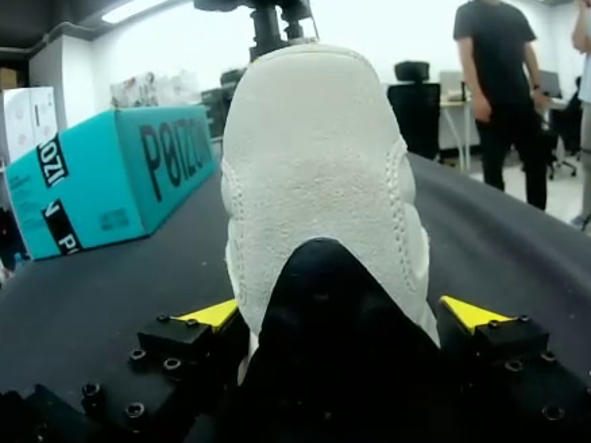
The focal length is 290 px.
Q: please estimate depth for the point at (475, 318)
A: about 0.08 metres
Q: please estimate depth for the point at (464, 253)
A: about 0.17 metres
Q: please estimate depth for the point at (252, 189)
A: about 0.08 metres
Q: please estimate depth for the point at (207, 33)
A: about 2.60 metres
